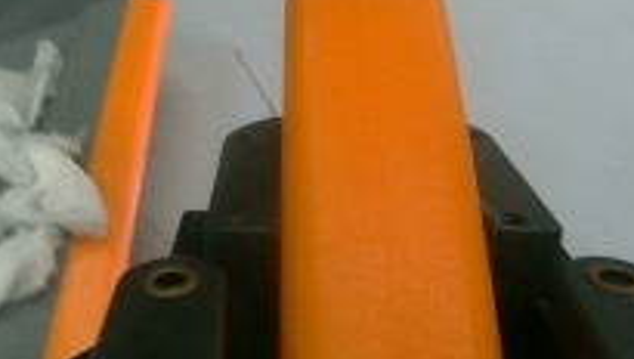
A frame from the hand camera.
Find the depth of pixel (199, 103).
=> ~11.5 inches
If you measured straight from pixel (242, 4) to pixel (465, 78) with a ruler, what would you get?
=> ~4.7 inches
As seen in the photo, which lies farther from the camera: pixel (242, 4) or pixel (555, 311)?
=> pixel (242, 4)
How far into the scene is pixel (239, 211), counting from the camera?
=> ~3.2 inches
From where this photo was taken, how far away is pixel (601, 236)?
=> ~9.3 inches
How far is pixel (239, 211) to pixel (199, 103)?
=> ~8.6 inches
